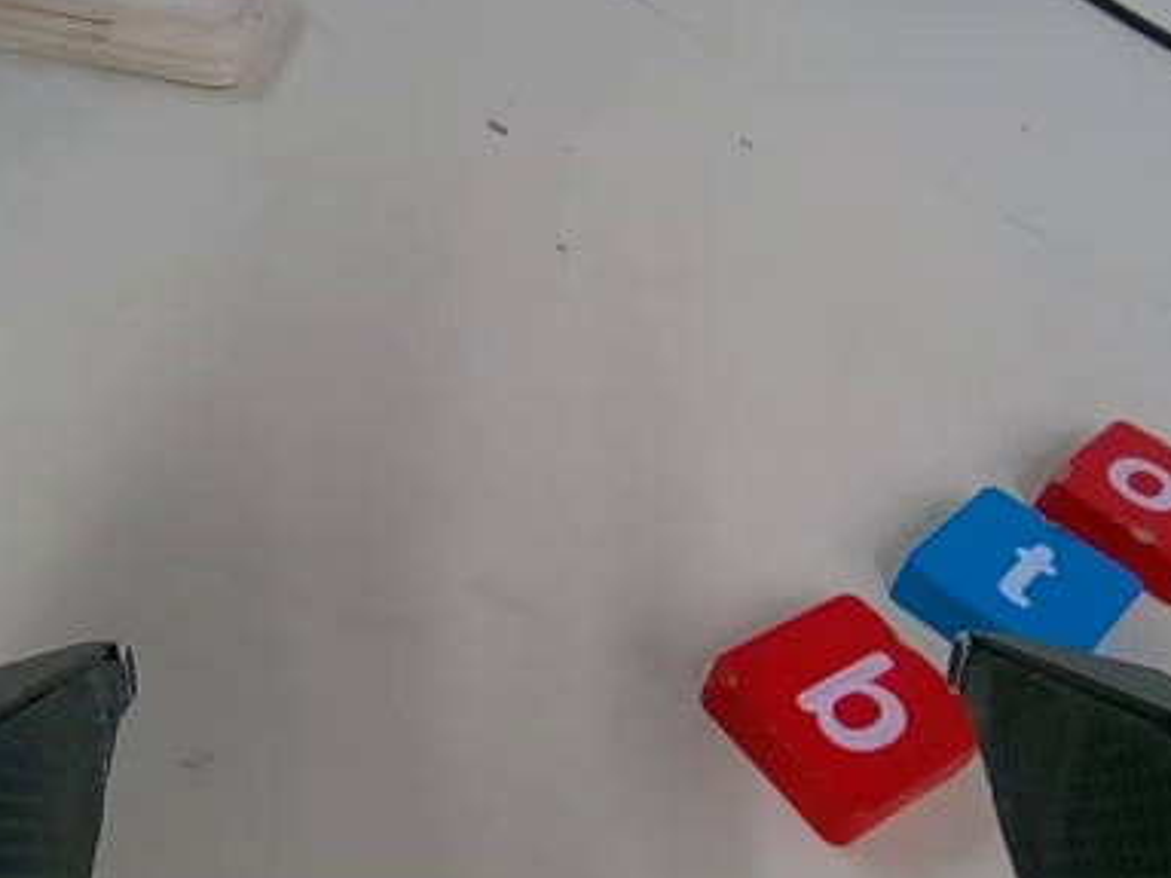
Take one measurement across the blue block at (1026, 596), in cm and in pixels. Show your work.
Physical span ≈ 3.2 cm
Edges: (934, 536), (1095, 641)
Span in the image = √((1095 - 934)² + (641 - 536)²) = 192 px
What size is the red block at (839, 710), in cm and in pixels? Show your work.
Physical span ≈ 3.4 cm
Edges: (768, 631), (917, 797)
Span in the image = √((917 - 768)² + (797 - 631)²) = 223 px
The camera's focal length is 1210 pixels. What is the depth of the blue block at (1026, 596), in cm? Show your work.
Distance = focal length · physical span / span in the image = 1210 · 3.2 / 192 = 20.2 cm
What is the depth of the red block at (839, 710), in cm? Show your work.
Distance = focal length · physical span / span in the image = 1210 · 3.4 / 223 = 18.4 cm
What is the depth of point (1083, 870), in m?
0.08
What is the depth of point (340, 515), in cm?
21.5
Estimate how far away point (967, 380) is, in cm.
26.4
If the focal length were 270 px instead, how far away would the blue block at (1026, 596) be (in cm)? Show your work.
Distance = focal length · physical span / span in the image = 270 · 3.2 / 192 = 4.5 cm
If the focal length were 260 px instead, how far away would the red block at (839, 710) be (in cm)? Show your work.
Distance = focal length · physical span / span in the image = 260 · 3.4 / 223 = 4.0 cm
